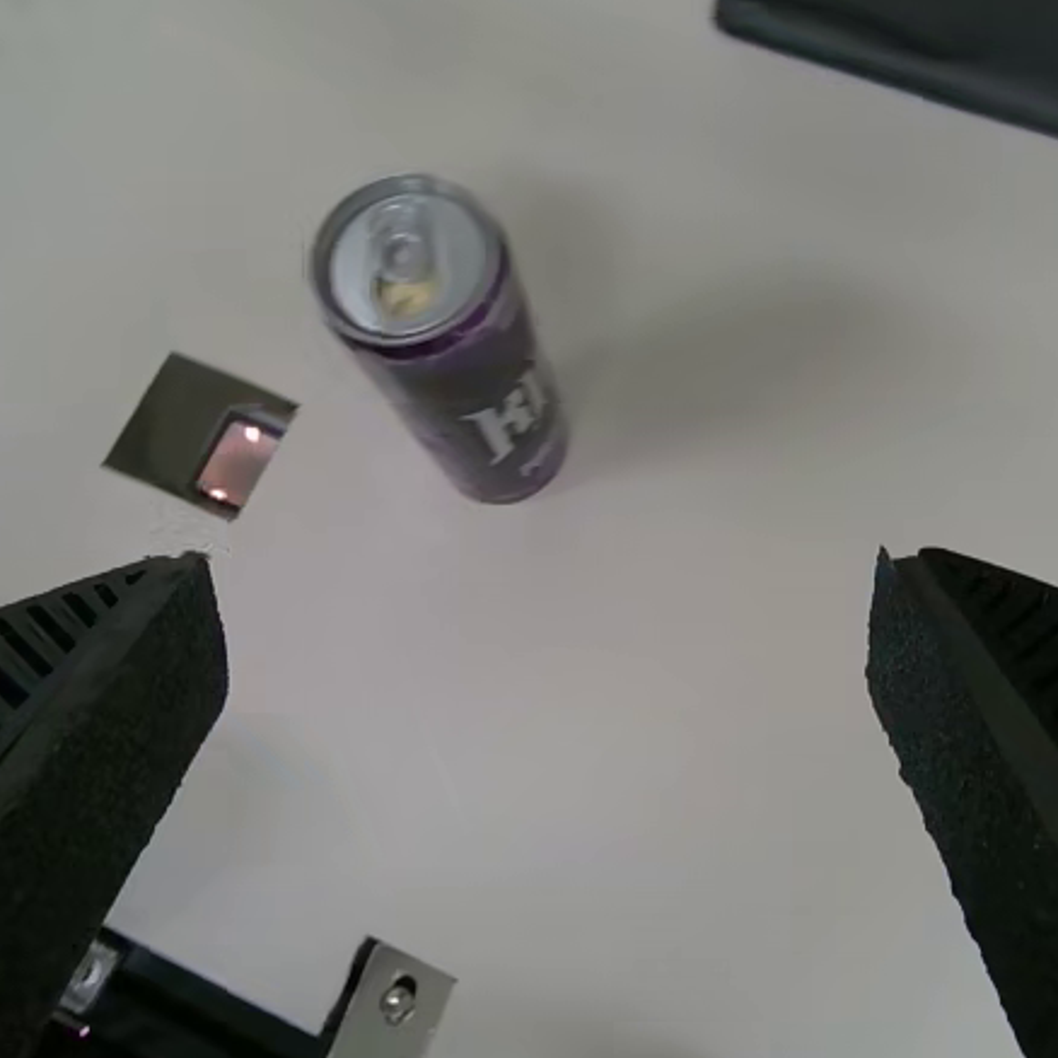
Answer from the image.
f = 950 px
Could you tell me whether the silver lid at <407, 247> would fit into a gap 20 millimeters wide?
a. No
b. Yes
a.
